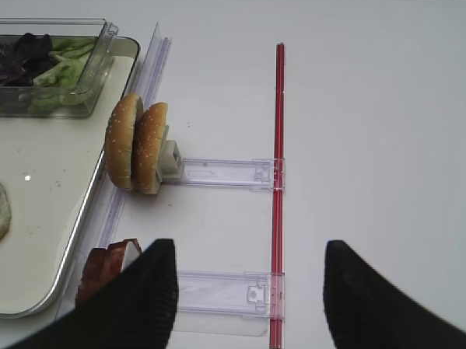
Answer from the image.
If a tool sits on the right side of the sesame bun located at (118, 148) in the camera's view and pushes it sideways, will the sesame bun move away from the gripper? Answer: Yes
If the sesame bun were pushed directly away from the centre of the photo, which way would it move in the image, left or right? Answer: Left
